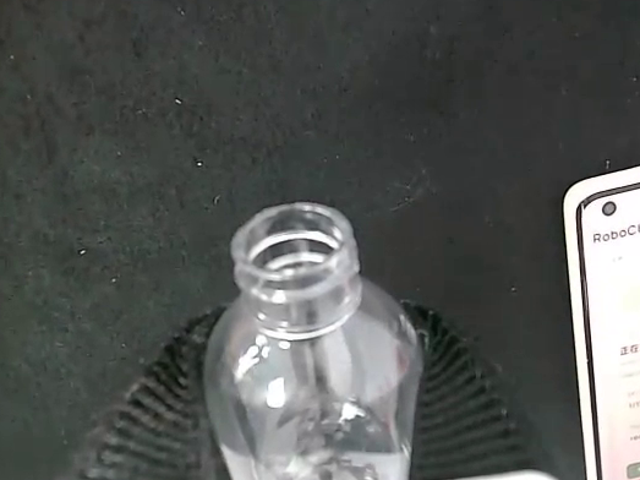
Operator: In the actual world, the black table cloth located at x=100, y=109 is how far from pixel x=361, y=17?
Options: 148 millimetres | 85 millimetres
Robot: 85 millimetres
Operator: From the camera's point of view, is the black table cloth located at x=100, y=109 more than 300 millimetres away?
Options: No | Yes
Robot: No
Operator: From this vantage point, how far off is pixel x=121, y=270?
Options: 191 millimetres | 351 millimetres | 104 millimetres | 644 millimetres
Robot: 191 millimetres
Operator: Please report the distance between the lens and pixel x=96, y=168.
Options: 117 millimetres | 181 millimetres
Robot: 181 millimetres
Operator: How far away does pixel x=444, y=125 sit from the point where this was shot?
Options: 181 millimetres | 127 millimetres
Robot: 181 millimetres
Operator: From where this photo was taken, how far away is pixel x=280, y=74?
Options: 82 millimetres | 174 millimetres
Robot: 174 millimetres
